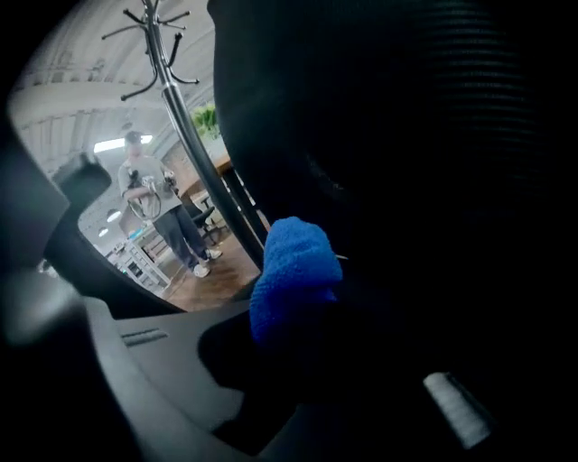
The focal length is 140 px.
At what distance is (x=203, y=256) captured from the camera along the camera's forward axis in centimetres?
148.1

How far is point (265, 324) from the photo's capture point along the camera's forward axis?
0.065 m

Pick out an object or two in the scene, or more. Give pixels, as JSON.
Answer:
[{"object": "cloth", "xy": [292, 276]}]

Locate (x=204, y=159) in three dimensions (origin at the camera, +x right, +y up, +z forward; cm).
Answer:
(-21.3, 17.1, 28.1)

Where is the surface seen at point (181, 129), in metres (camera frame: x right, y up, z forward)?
(-0.266, 0.242, 0.234)

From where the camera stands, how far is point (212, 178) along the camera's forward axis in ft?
0.996

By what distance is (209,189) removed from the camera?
30.9cm

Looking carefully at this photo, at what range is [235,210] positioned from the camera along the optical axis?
1.175ft

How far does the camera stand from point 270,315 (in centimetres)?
6.5

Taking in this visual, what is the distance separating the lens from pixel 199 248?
1.409m

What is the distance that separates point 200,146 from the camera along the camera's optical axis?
270 mm
